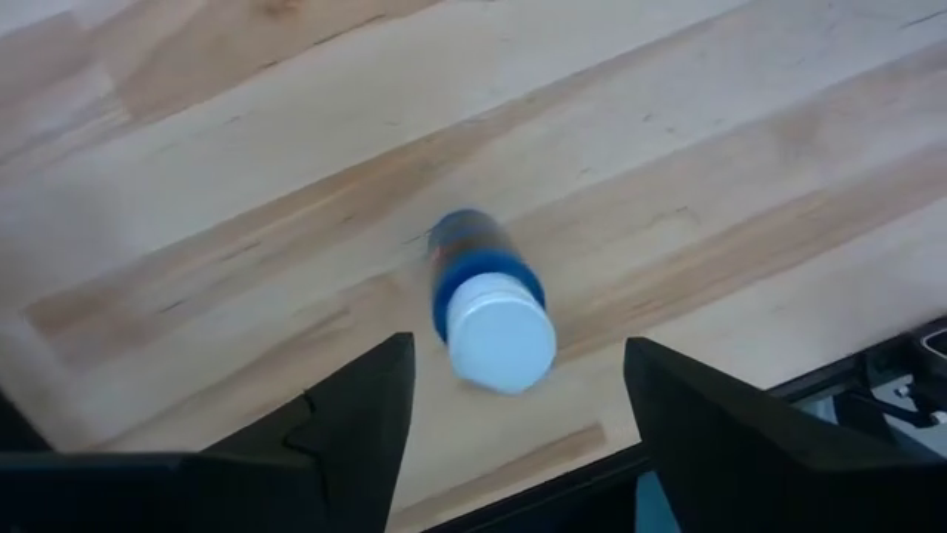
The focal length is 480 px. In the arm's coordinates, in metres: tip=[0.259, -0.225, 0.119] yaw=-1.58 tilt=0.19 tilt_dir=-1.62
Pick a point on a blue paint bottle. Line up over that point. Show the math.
Blue paint bottle: at (477, 282)
Where the gripper would land: (512, 336)
Offset right in the picture: about -0.005 m
Offset up in the picture: about 0.008 m
Picture right, in the arm's axes = (cos(yaw), sin(yaw)) = (cos(-1.58), sin(-1.58)) = (-0.009, -1.000)
Picture up, in the arm's axes = (-sin(yaw), cos(yaw)) = (1.000, -0.009)
Move = offset right * picture right + offset up * picture up = -0.005 * (-0.009, -1.000) + 0.008 * (1.000, -0.009) = (0.008, 0.005) m
Target = tip + move = (0.259, -0.225) + (0.008, 0.005) = (0.267, -0.220) m
Length of the move = sqrt(0.008^2 + 0.005^2) = 0.009 m
Lined up before moving (within 0.02 m)? 0.009 < 0.02, so yes
